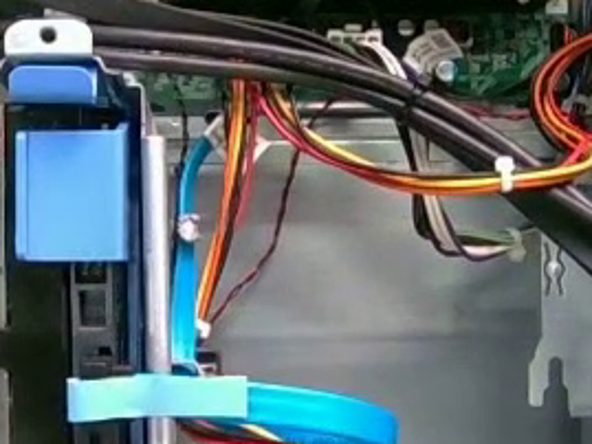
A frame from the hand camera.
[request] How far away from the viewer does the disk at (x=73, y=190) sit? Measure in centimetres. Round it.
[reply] Around 17 centimetres
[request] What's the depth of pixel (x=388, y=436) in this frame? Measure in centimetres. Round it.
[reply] Around 18 centimetres
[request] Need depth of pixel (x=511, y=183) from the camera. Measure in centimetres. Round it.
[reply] Around 24 centimetres
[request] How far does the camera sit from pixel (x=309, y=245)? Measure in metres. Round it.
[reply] Around 0.34 metres
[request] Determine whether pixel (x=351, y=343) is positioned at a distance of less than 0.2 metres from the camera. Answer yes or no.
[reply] No
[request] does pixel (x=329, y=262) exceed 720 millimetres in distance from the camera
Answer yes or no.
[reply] No
